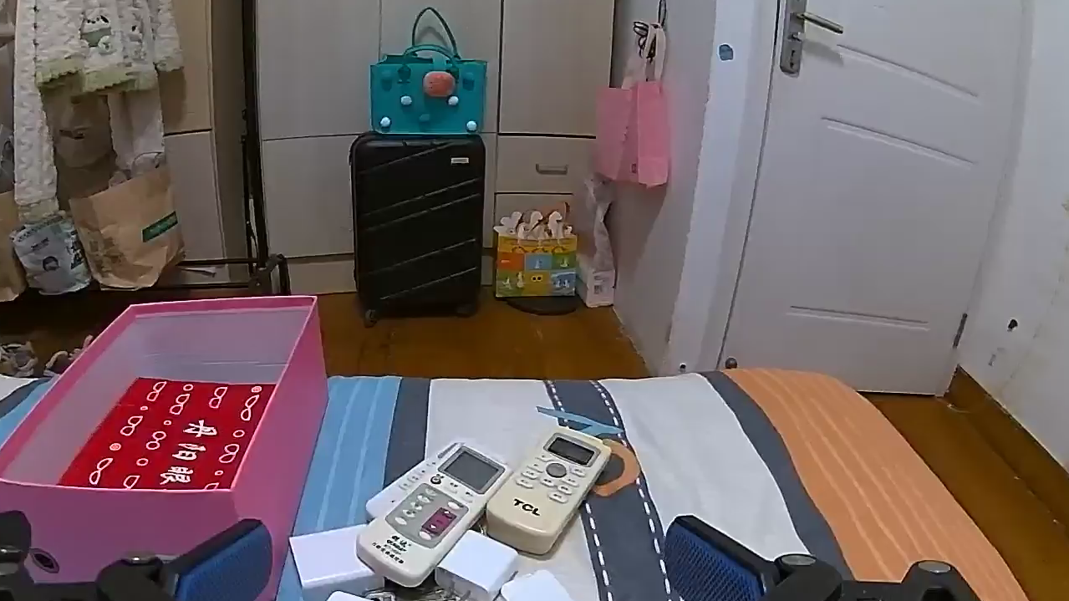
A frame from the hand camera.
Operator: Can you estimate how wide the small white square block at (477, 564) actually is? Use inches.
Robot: 1.7 inches
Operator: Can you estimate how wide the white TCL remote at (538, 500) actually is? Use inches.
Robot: 2.2 inches
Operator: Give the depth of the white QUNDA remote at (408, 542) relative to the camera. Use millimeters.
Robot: Maybe 411 millimeters.
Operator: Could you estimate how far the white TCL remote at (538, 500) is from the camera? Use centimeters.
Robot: Approximately 45.6 centimeters.
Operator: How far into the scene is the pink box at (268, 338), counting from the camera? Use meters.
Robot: Looks like 0.581 meters.
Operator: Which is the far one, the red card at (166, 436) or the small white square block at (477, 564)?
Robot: Probably the red card.
